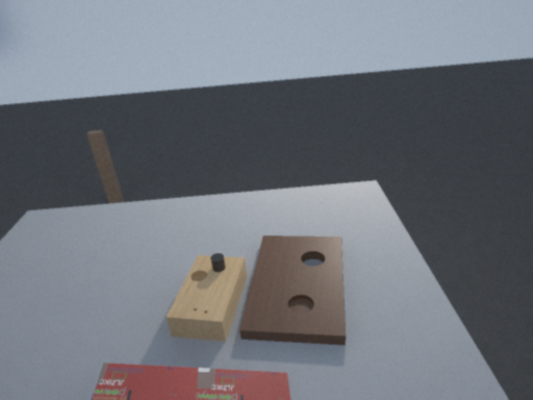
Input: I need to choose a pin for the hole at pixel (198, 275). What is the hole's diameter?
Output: 2.3 cm.
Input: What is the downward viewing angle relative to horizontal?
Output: 30°.
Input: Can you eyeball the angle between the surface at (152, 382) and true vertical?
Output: 75°.
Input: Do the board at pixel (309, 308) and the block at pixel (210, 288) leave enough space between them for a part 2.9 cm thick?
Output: No.
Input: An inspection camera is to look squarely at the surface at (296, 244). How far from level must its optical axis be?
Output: 90°.
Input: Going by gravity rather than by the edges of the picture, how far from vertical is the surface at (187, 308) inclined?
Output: 90°.
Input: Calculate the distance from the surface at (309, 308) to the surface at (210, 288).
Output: 13.2 cm.
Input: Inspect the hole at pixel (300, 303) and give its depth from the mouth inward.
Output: 0.7 cm.
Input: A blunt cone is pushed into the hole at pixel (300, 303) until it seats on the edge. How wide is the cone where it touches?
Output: 3.4 cm.
